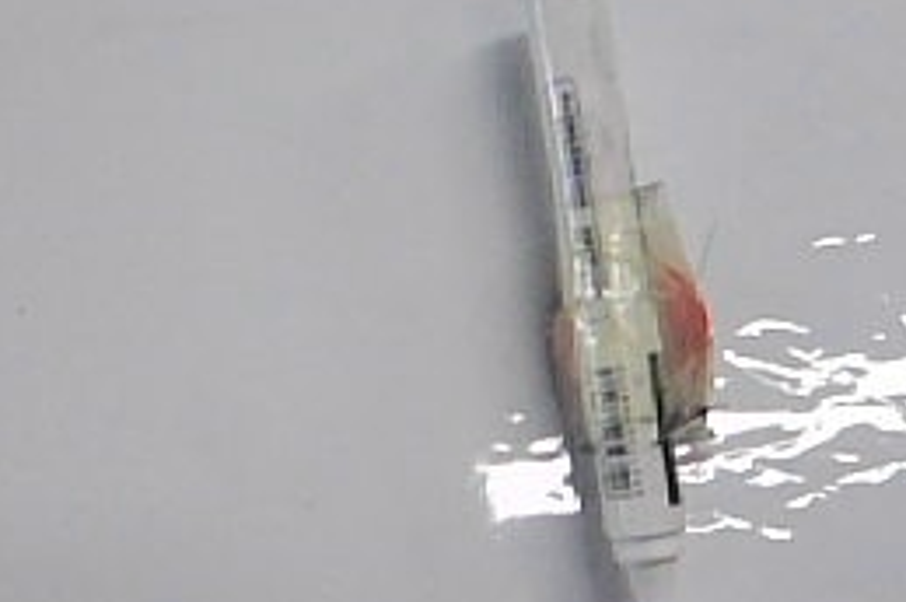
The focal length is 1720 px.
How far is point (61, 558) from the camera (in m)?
0.311
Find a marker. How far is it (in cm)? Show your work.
Pixel: (617, 348)
Opposite edges: (563, 304), (654, 294)
Size in pixels = √((654 - 563)² + (304 - 294)²) = 92 px
True size ≈ 1.6 cm
Distance from the camera = focal length × true size / size in pixels = 1720 × 1.6 / 92 = 29.9 cm
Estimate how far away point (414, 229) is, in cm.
32.3
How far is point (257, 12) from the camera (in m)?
0.322
